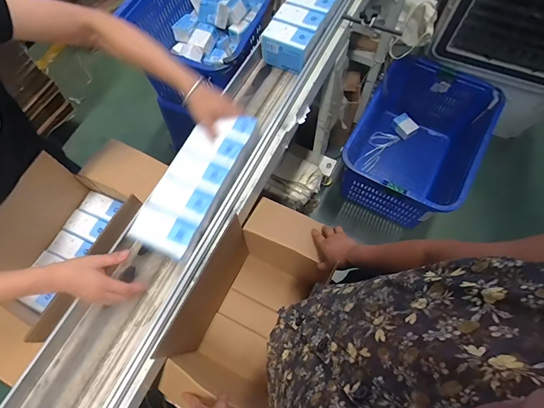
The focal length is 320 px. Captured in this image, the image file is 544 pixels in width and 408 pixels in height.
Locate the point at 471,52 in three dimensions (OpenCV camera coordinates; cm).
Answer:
(91.5, -69.3, 148.5)

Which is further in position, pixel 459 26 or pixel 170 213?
pixel 459 26

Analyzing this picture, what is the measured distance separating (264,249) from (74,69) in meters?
1.874

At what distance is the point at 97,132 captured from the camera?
1.860 metres

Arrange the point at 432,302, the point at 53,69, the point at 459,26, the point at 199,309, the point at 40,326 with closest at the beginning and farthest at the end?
1. the point at 432,302
2. the point at 40,326
3. the point at 199,309
4. the point at 459,26
5. the point at 53,69

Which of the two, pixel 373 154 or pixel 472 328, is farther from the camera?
pixel 373 154

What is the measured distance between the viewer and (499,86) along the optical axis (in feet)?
5.149

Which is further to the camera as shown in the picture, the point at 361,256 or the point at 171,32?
the point at 171,32

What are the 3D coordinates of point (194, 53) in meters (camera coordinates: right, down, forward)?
(-0.349, -0.673, 1.454)

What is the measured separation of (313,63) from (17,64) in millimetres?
1398

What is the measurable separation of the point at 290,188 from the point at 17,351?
1092 millimetres

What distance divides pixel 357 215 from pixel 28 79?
171.9 centimetres

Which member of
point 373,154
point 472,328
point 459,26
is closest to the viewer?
point 472,328

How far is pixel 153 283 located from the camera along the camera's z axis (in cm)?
67.0

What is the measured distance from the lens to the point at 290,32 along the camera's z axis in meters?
0.806

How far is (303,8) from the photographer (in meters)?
0.834

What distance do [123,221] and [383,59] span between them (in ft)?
4.080

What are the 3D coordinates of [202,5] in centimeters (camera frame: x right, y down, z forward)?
(-30.9, -88.4, 144.5)

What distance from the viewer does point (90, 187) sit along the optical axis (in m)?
0.886

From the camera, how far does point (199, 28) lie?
1480mm

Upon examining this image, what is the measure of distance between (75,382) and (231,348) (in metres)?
0.439

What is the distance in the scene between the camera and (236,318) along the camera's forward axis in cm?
98.6

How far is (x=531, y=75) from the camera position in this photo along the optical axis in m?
1.492
